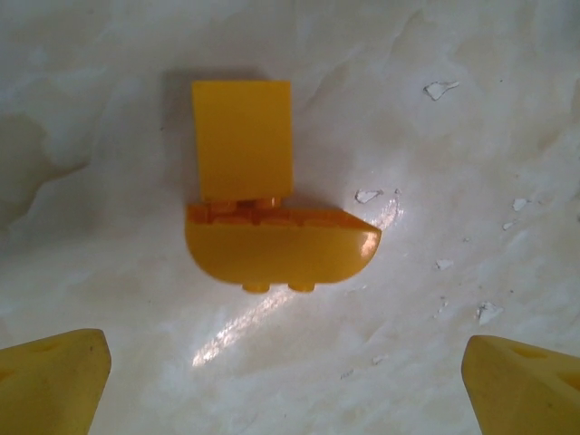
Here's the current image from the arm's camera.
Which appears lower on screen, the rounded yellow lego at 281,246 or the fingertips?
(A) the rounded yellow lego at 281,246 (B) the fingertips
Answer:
(B) the fingertips
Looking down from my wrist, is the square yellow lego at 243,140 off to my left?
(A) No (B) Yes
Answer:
(B) Yes
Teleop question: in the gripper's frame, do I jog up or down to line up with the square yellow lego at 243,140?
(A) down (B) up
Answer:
(B) up
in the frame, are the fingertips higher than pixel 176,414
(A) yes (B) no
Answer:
(A) yes
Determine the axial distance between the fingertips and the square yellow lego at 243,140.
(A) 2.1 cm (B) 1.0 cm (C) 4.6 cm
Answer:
(C) 4.6 cm
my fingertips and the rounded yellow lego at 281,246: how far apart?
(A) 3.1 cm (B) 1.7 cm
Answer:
(A) 3.1 cm
